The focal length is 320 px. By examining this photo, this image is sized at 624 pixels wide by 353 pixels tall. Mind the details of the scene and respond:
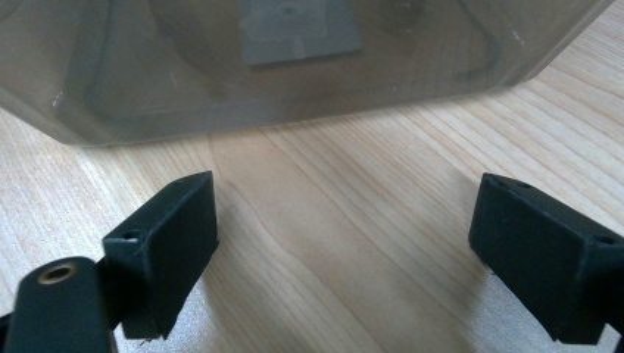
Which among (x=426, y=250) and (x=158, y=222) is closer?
(x=158, y=222)

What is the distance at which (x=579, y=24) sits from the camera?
98 mm

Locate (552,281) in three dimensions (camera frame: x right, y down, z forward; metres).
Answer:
(0.048, 0.021, 0.064)

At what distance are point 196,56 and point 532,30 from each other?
0.099 m

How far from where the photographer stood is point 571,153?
0.115 metres

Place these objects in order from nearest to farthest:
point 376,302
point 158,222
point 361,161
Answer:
1. point 158,222
2. point 376,302
3. point 361,161

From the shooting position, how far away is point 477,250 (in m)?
0.095

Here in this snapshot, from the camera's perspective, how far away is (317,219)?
4.09 inches

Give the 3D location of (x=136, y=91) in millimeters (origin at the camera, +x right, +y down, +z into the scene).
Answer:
(-46, -22, 84)

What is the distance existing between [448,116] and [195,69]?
0.092 metres

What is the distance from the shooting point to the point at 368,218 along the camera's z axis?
10.4cm

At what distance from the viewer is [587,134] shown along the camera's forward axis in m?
0.118

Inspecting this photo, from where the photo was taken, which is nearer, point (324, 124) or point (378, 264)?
point (378, 264)

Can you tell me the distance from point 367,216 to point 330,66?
4.8 cm

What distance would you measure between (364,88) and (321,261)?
0.180ft

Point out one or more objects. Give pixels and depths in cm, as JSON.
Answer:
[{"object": "container", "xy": [221, 94], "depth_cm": 9.1}]

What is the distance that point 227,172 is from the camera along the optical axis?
0.112 meters

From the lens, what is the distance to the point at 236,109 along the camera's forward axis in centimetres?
9.7
